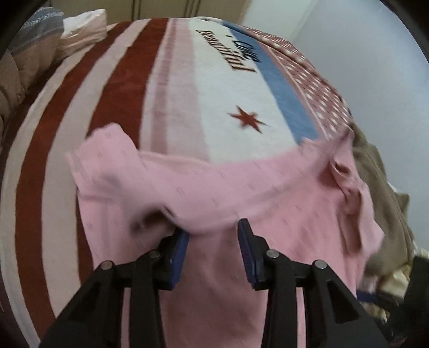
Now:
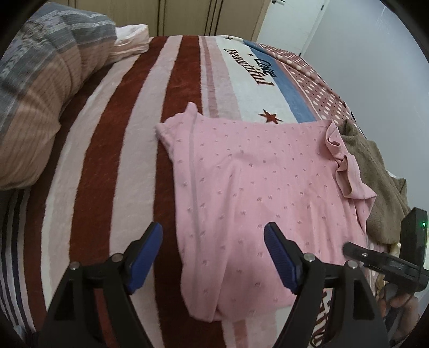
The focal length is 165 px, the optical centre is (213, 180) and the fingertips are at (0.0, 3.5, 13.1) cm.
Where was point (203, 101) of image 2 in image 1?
[146, 99]
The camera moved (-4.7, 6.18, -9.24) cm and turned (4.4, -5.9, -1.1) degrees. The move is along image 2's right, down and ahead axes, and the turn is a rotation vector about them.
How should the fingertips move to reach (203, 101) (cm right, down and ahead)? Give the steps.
In image 1: (146, 99)
Lens distortion: too large to triangulate
Depth by eye ~ 29.8 cm
Right of the camera ~ -2.0 cm
Down from the camera ~ -15.8 cm
Offset = (right, down, depth) - fingertips = (-2.0, -15.8, 29.8) - (0.0, 3.5, 13.1) = (-2.0, -19.3, 16.7) cm
Between the fingers? no
